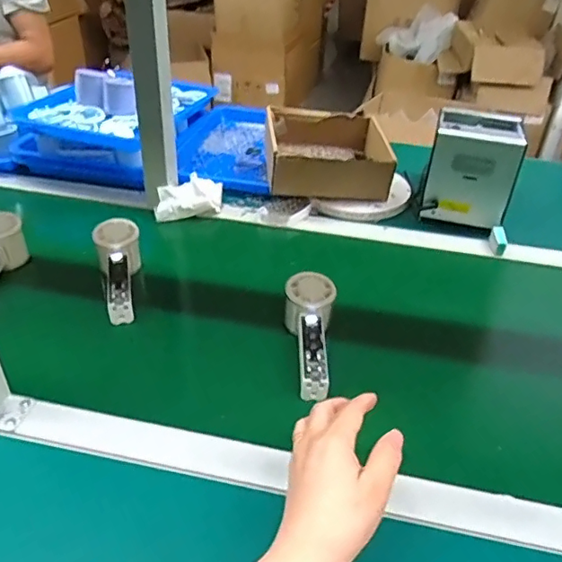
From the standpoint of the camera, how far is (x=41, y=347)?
25.76 inches

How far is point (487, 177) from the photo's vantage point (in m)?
0.785

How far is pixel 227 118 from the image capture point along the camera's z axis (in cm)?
116.3

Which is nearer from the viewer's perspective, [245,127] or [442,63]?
[245,127]

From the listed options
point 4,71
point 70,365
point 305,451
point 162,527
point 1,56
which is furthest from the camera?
point 1,56

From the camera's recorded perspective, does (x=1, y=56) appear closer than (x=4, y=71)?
No

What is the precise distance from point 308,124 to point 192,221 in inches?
11.19

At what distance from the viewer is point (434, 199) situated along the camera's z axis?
2.735 ft

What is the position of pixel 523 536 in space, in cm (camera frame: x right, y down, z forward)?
(19.8, 20.8, 44.0)

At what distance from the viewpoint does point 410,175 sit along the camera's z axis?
995mm

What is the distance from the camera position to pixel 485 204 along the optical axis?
804 millimetres

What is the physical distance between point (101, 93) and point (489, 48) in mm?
1987

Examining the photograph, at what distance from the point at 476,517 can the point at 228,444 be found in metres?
0.223

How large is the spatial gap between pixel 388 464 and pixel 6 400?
1.221ft

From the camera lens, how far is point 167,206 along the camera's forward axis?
83.7 cm

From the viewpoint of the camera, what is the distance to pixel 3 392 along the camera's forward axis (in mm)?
516

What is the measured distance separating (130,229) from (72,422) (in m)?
0.279

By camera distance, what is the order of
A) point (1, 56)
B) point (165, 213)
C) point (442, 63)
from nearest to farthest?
point (165, 213), point (1, 56), point (442, 63)

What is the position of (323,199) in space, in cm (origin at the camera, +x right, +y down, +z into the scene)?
(6.9, -13.1, 86.9)

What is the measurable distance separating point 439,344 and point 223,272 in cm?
36.7

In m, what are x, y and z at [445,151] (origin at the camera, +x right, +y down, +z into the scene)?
(0.241, -0.189, 0.789)

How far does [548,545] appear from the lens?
0.436 metres
